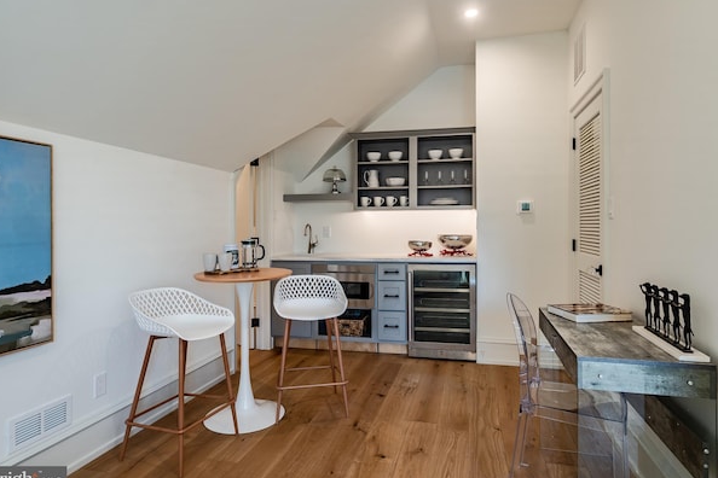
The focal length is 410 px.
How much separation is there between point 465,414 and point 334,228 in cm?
256

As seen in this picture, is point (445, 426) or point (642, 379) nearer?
point (642, 379)

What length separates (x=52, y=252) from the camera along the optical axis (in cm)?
193

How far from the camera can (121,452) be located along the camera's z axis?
219cm

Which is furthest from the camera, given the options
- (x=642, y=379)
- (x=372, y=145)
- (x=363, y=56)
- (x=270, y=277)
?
(x=372, y=145)

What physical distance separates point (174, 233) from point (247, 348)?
0.90 metres

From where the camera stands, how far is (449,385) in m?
3.16

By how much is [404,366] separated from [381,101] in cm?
252

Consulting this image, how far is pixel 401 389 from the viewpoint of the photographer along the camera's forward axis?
3095 millimetres

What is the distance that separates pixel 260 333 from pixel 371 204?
177 cm

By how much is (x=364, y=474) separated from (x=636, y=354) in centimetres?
136

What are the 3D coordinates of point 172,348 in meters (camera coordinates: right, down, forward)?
(-1.23, 0.72, 2.74)

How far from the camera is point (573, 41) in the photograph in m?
3.23

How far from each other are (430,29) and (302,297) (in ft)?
8.11

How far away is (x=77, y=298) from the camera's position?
2083mm

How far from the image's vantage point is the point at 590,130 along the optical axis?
2774mm

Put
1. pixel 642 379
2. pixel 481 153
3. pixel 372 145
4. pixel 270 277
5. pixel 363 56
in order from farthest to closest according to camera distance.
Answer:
pixel 372 145, pixel 481 153, pixel 363 56, pixel 270 277, pixel 642 379

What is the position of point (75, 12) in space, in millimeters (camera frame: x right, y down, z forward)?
(-1039, -832, 1517)

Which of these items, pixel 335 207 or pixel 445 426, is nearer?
pixel 445 426

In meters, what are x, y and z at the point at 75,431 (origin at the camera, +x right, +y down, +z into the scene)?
(-1.41, 0.96, 2.07)

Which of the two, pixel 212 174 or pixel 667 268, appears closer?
pixel 667 268

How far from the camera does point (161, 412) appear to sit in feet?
8.63

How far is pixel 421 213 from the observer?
439 cm
